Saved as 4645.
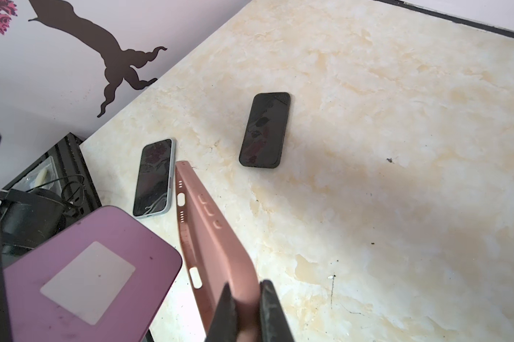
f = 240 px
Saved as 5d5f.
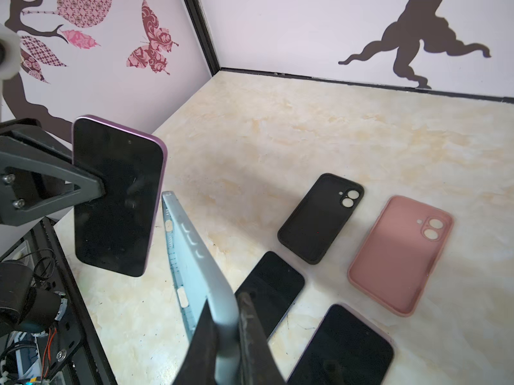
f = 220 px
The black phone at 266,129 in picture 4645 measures 7.4 centimetres across.
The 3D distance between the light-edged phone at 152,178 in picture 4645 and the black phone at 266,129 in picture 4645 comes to 23.4 centimetres.
